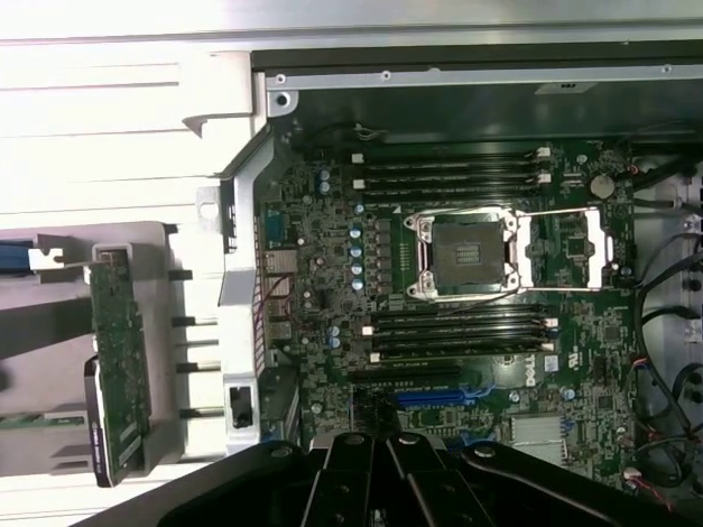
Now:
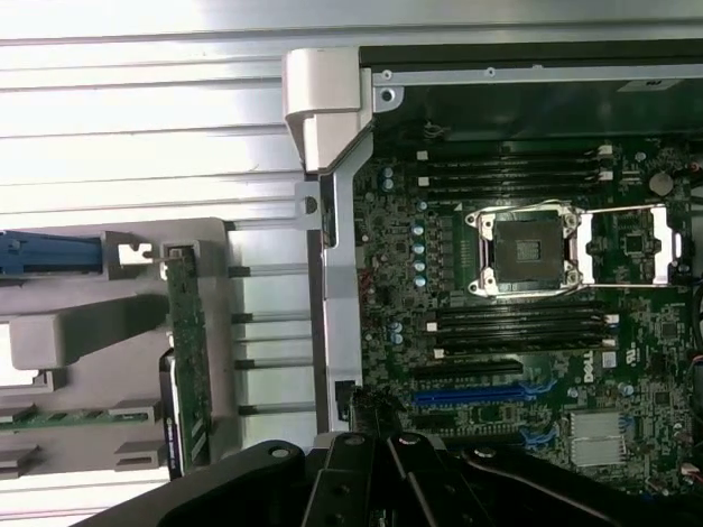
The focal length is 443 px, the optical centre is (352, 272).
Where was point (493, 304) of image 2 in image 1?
[433, 307]
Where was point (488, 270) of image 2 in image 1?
[427, 273]
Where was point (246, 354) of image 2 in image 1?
[187, 358]
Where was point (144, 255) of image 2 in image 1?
[55, 259]
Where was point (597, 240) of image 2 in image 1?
[537, 243]
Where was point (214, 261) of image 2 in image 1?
[152, 265]
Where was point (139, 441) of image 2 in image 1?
[78, 445]
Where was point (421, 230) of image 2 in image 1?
[357, 233]
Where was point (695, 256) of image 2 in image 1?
[637, 259]
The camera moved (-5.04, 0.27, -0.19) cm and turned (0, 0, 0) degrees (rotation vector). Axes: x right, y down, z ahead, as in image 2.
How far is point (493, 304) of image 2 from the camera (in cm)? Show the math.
In image 1: (433, 307)
Lens distortion: small
With the camera's turn undone = (433, 307) rotated by (0, 0, 0) degrees = (433, 307)
Shift in x = 433 − 493 = -60 px
Pixels from centre = 433 − 352 = 81 px
Depth = (focal length × move right − pixels from centre × move ahead) / shift = (443 × (-5.04) − 81 × (-0.19)) / (-60) = (-2232.72 − (-15.39)) / (-60) = -2217.33 / (-60) = 37.0 cm
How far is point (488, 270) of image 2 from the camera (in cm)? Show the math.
In image 1: (427, 273)
Lens distortion: small
With the camera's turn undone = (427, 273) rotated by (0, 0, 0) degrees = (427, 273)
Shift in x = 427 − 488 = -61 px
Pixels from centre = 427 − 352 = 75 px
Depth = (focal length × move right − pixels from centre × move ahead) / shift = (443 × (-5.04) − 75 × (-0.19)) / (-61) = (-2232.72 − (-14.25)) / (-61) = -2218.47 / (-61) = 36.4 cm
